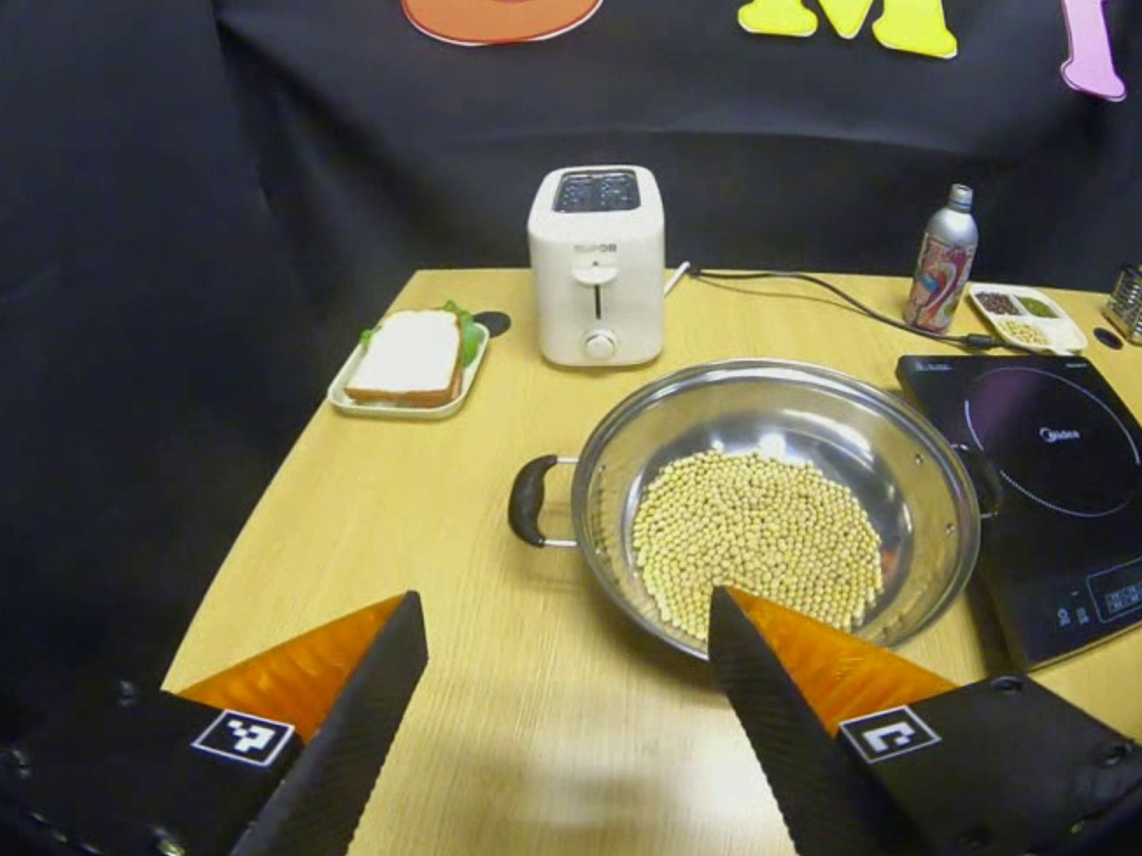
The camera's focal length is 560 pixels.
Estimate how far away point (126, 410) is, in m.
0.555
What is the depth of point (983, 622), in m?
0.256
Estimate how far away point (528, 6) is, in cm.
56.4
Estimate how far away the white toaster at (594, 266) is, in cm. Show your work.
Physical size ~ 10.9 cm
Opposite edges: (532, 268), (664, 264)
Size in pixels = sqrt((664 - 532)**2 + (268 - 264)**2) = 132 px
Distance from the camera = focal length * physical size / size in pixels = 560 * 10.9 / 132 = 46.2 cm
